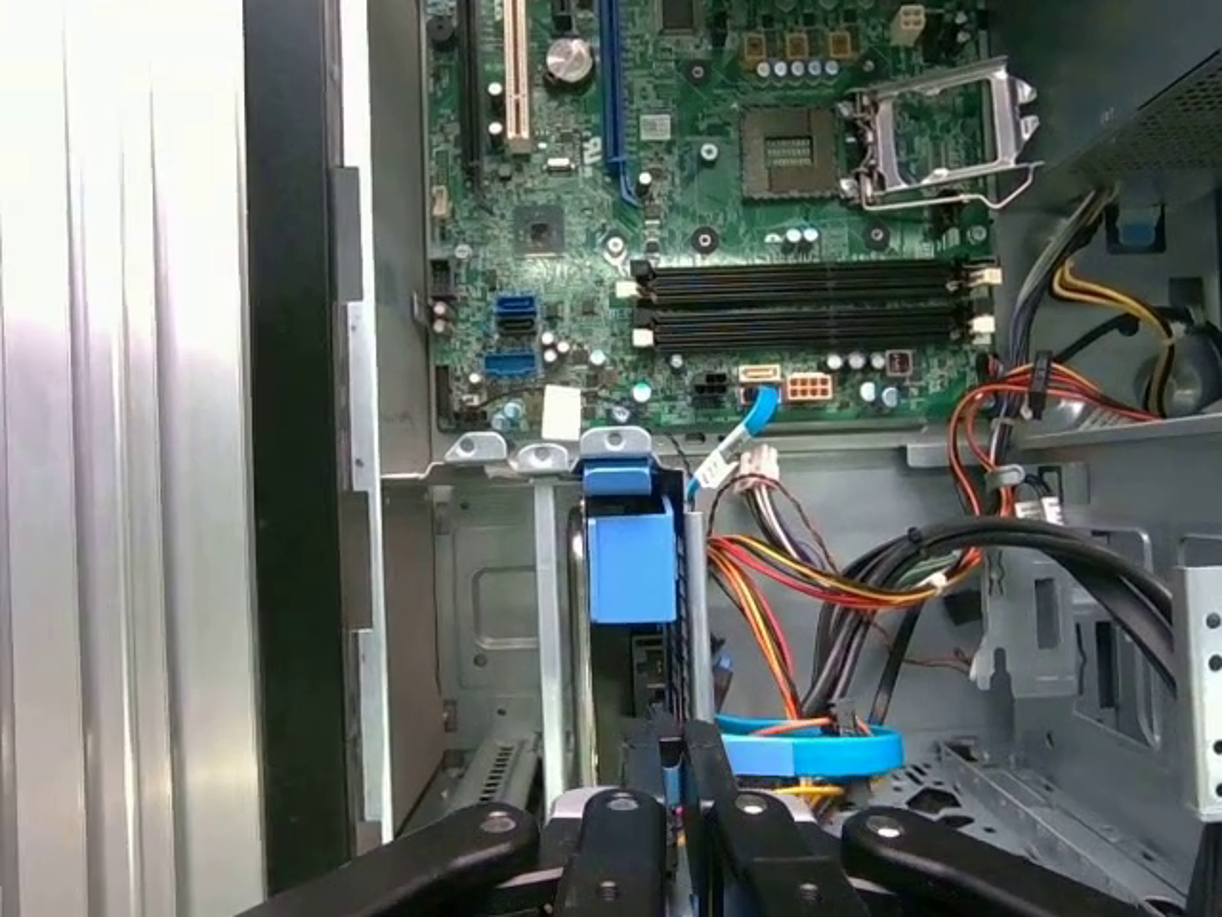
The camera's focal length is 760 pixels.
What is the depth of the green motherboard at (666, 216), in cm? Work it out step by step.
Actual size ≈ 24.8 cm
Opposite edges: (430, 216), (988, 216)
Size in the image = 988 - 430 = 558 px
Depth = focal length × actual size / size in the image = 760 × 24.8 / 558 = 33.8 cm
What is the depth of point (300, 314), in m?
0.174
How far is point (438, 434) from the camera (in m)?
0.337
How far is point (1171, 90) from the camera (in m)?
0.242
